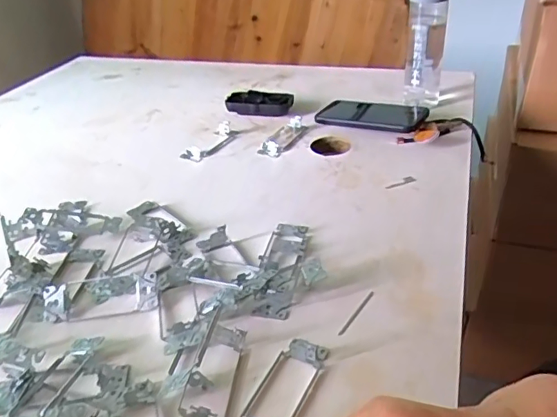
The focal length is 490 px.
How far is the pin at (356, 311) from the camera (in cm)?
45.5
